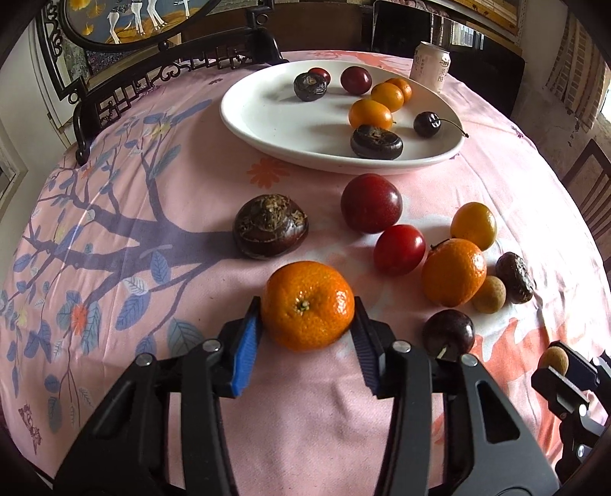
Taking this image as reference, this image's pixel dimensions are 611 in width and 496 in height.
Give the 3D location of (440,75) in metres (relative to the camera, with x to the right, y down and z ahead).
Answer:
(0.228, -0.282, 0.273)

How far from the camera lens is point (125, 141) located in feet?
0.760

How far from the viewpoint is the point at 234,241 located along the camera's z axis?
0.485 ft

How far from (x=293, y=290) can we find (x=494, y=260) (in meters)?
0.156

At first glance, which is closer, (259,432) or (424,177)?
(259,432)

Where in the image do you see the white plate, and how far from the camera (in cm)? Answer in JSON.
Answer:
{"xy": [267, 126], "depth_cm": 21.1}

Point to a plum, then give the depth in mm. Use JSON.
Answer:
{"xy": [370, 202], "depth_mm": 129}

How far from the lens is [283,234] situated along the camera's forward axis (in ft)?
0.423

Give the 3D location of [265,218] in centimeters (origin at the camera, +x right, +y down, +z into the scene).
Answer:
(-2.2, -1.3, 12.6)

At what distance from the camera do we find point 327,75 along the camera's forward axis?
0.801ft

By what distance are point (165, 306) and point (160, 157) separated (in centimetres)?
16.1

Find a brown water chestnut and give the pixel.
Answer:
(270, 226)

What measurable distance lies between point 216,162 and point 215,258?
0.306 feet

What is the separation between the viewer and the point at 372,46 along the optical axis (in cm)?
73.3

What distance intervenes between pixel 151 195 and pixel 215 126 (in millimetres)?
99

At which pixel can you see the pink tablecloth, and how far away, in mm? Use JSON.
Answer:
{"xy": [306, 419], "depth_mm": 94}

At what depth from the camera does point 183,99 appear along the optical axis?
284 millimetres

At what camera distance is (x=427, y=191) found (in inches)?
6.78

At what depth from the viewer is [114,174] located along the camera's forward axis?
198 mm

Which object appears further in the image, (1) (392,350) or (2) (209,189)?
(2) (209,189)
